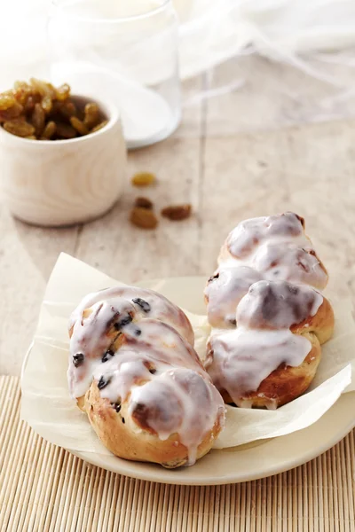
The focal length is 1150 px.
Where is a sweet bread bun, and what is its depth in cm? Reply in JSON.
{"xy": [267, 312], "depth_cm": 62.5}
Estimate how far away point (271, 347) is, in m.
0.623
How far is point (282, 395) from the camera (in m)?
0.626
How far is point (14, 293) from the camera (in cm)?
80.8
